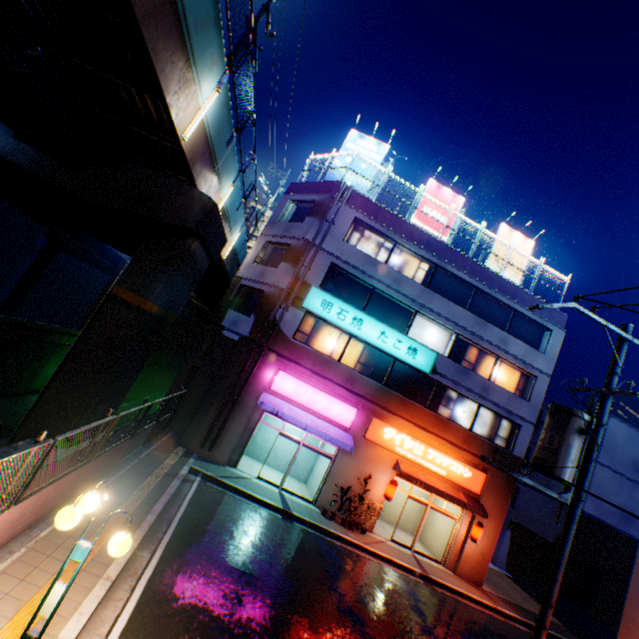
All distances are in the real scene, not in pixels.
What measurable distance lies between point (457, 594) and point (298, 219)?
20342mm

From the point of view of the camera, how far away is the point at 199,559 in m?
8.25

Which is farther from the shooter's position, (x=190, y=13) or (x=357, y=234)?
(x=357, y=234)

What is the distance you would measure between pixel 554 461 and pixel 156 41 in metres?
12.1

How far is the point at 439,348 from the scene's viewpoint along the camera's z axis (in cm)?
1828

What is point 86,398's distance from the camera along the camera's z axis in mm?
10297

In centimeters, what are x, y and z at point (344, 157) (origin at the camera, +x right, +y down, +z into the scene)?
(150, -957, 1884)

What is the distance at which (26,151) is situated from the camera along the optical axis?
1034 centimetres

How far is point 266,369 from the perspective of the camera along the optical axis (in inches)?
621

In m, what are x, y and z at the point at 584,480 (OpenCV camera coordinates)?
(6.12, 3.72, 7.38)

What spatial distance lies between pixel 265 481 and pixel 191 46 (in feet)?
53.5

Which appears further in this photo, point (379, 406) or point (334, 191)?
point (334, 191)

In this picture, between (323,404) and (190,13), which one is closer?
(190,13)

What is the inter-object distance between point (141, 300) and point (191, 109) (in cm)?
608

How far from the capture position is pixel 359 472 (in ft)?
53.2

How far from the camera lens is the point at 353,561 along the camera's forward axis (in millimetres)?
12445

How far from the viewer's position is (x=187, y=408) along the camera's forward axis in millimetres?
16281

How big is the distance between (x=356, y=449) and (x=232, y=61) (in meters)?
16.3

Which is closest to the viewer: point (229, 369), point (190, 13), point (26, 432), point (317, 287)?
point (190, 13)

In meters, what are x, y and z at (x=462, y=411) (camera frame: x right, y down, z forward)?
(8.08, 5.21, 18.02)

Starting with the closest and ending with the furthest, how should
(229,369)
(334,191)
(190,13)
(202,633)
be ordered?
(202,633) < (190,13) < (229,369) < (334,191)

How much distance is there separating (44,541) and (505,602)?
19813 mm

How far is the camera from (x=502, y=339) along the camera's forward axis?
60.3 feet
